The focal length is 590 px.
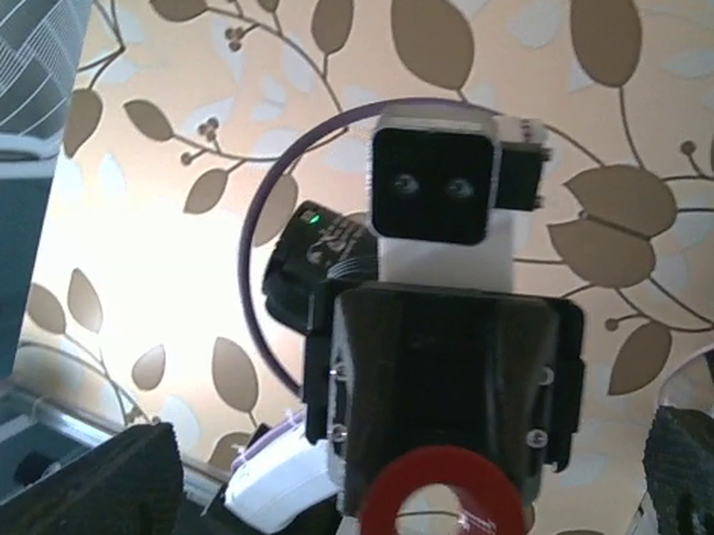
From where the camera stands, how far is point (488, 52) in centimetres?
69.8

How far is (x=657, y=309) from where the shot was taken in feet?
2.293

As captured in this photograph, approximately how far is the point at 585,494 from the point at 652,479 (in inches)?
30.31

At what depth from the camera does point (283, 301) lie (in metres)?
0.327

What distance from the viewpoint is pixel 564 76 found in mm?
679

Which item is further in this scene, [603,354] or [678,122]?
[603,354]

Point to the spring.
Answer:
(442, 526)

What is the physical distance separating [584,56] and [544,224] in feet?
0.669

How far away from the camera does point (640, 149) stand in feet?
2.204

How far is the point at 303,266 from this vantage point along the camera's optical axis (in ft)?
1.046

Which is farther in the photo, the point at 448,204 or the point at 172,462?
the point at 448,204

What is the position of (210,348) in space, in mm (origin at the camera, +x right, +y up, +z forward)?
(-210, -117, 874)

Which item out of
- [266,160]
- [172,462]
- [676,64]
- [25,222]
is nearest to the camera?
[172,462]

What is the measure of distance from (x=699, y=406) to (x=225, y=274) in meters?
0.632

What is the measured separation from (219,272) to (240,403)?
0.192 meters

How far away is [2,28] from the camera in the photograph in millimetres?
1975

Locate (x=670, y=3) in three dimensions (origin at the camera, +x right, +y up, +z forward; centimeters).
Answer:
(35.8, 30.1, 63.4)

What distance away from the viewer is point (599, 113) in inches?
26.62
